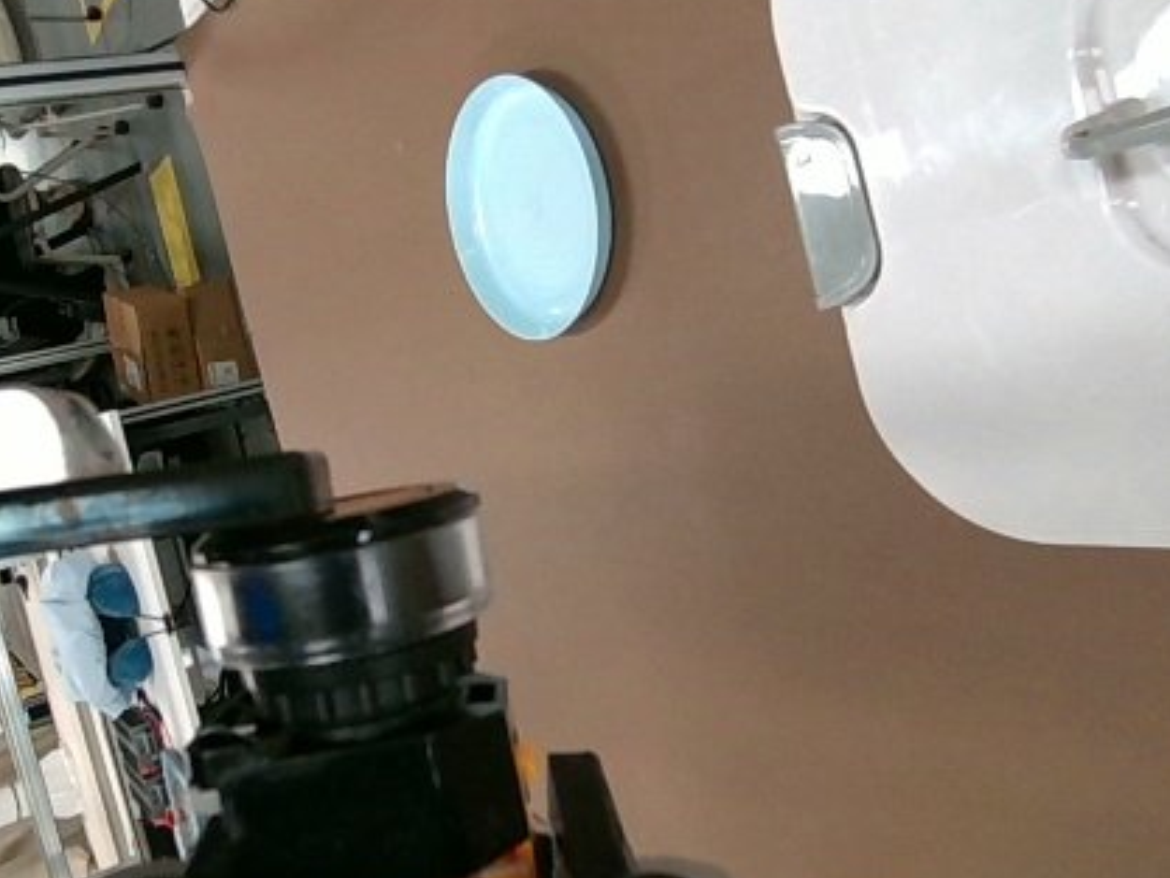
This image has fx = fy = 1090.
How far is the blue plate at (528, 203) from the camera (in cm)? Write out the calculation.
Real size ≈ 18.2 cm
Opposite edges: (528, 79), (528, 338)
Apparent size = 338 - 79 = 259 px
Depth = focal length * real size / apparent size = 1090 * 18.2 / 259 = 76.6 cm
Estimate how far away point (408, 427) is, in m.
1.030
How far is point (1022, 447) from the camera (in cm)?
33.1
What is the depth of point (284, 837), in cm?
11.8
